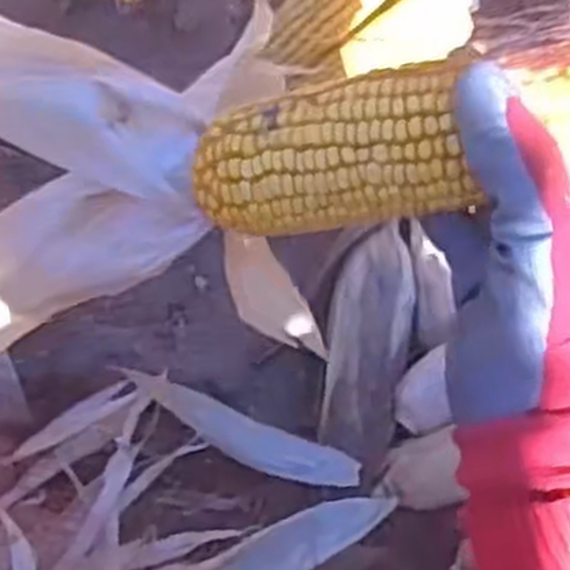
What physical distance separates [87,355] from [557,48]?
530mm

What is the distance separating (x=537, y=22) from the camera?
2.979 feet

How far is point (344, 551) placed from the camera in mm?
726

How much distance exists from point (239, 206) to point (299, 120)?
40 mm

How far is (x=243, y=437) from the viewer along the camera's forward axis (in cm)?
75.9

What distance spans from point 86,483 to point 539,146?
0.47 m

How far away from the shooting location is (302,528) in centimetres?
73.9

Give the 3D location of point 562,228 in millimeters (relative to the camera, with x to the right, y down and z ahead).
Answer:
(82, -16, 318)

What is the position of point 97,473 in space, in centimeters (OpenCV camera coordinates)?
(-13.0, 13.1, 70.8)

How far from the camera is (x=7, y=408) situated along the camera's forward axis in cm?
74.3

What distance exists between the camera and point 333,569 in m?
0.72

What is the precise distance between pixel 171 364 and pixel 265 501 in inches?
5.06

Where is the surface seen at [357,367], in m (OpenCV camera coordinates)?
(0.053, 0.062, 0.776)

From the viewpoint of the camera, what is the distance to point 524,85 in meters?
0.34

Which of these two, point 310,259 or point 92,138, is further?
point 310,259

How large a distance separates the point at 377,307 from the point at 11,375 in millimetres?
283

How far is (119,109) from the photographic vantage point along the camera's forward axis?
0.41 metres

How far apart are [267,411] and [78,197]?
0.42 meters

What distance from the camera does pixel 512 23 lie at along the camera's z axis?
915mm

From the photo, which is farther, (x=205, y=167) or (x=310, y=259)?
(x=310, y=259)
